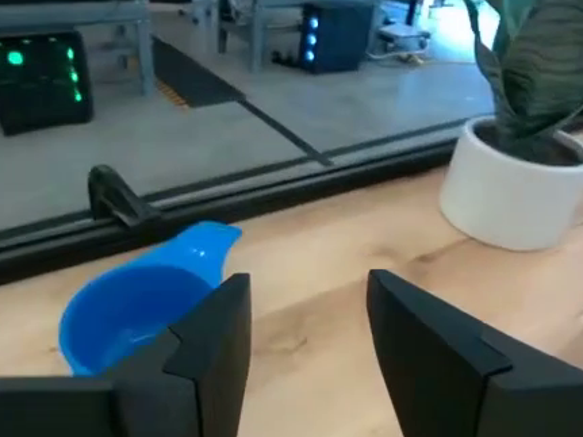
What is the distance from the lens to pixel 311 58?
10.158 ft

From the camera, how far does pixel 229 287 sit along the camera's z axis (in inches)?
3.69

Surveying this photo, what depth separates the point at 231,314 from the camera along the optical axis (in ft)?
0.261

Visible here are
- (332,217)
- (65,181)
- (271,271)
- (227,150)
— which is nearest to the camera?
(271,271)

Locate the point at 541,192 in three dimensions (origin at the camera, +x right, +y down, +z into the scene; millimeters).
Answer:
(183, -19, 331)

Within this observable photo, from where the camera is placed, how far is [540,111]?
1.002 feet

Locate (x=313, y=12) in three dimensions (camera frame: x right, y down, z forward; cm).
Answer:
(13.9, -137.8, 292.4)

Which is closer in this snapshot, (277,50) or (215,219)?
(215,219)

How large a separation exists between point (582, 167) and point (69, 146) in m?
2.357

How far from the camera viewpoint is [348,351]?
0.850 ft

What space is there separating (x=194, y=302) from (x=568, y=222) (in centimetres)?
31.1

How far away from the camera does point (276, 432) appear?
21.3 cm

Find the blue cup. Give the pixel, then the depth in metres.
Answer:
[135,310], 0.240 metres

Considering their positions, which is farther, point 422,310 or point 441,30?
point 441,30

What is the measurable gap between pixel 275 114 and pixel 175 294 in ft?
7.649

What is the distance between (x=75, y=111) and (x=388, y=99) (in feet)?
6.282

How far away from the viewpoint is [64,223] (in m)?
0.312

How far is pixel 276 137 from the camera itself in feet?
7.561
